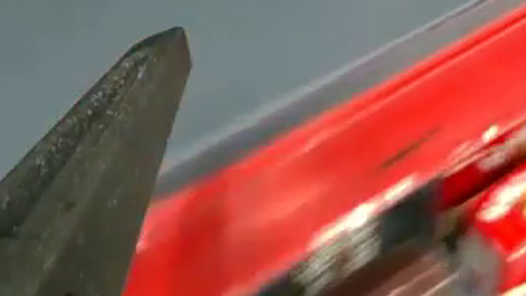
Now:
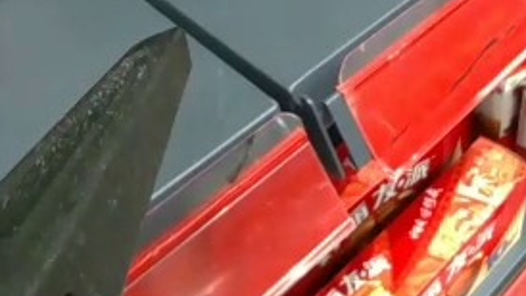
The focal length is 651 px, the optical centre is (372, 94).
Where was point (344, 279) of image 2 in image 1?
[517, 176]
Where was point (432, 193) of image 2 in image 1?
out of view
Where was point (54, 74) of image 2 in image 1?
out of view
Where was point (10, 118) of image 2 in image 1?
out of view
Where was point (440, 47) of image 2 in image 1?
out of view
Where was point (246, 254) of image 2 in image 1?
out of view
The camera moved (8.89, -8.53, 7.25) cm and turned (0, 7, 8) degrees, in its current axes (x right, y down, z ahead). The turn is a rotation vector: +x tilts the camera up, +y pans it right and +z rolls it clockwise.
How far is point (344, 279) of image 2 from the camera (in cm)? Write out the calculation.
In image 1: (517, 176)
Lens distortion: small
With the camera's turn undone = (517, 176) rotated by (0, -7, -8) degrees = (445, 159)
Parallax in y = 159 - 279 = -120 px
Pixels from centre = 159 - 94 = 65 px
Depth = (focal length · move down - pixels from centre · move ahead) / parallax = (651 · (-8.53) - 65 · 7.25) / (-120) = (-5553.03 - 471.25) / (-120) = -6024.28 / (-120) = 50.2 cm
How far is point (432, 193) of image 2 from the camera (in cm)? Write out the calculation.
In image 1: out of view, so can't triangulate
Depth ≈ 54.1 cm
